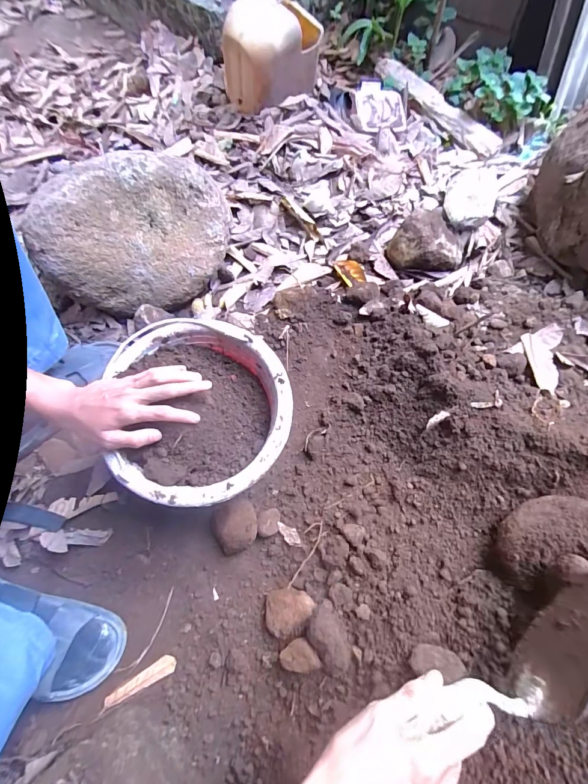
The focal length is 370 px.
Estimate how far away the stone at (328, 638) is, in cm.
44.8
